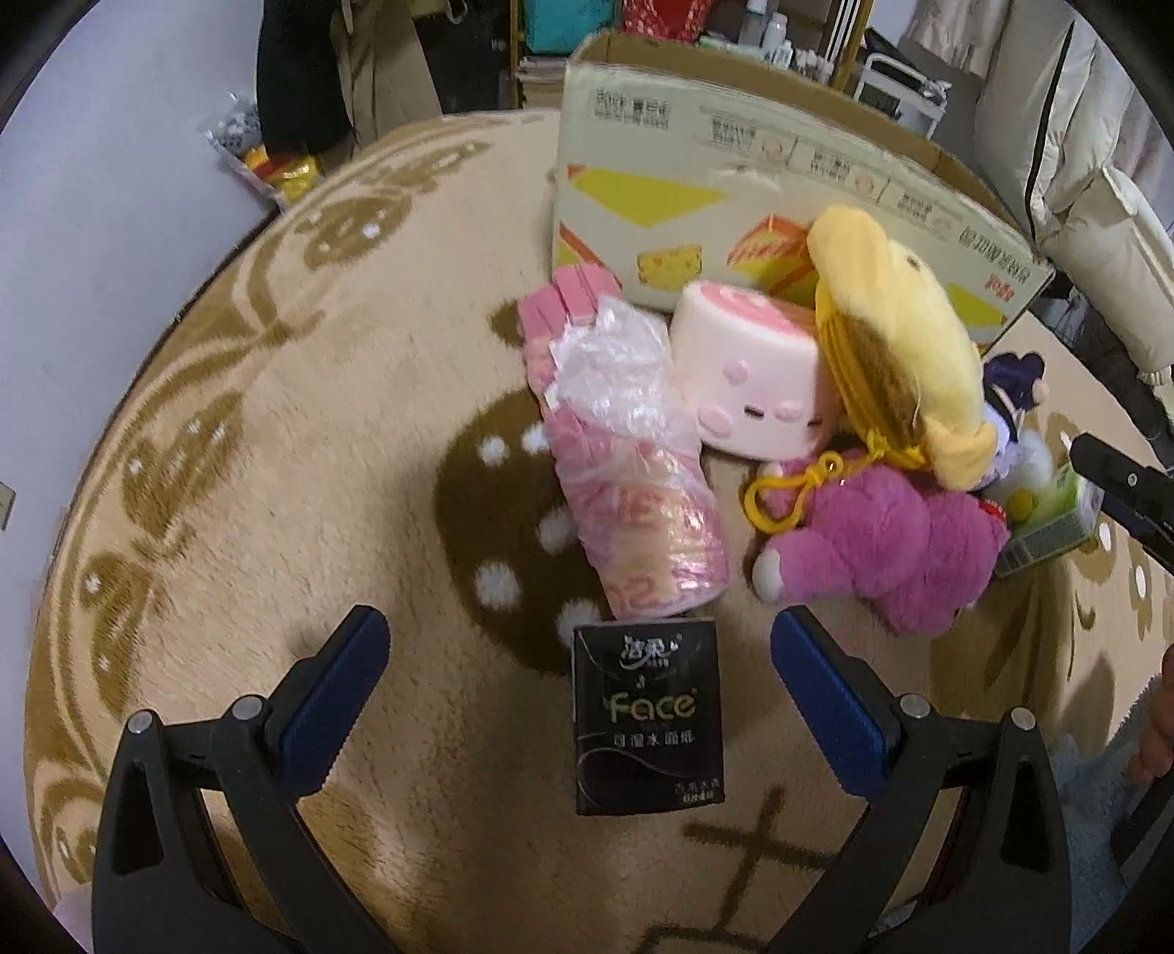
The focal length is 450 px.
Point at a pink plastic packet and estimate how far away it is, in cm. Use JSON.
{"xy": [642, 501], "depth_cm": 14.8}
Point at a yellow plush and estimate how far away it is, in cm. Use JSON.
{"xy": [907, 365], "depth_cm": 11.1}
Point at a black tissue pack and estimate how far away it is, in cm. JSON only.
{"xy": [646, 684], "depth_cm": 12.8}
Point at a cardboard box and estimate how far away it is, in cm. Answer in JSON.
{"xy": [698, 164], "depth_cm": 13.0}
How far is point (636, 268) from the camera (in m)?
0.182
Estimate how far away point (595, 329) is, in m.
0.149
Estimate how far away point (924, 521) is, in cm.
13.3
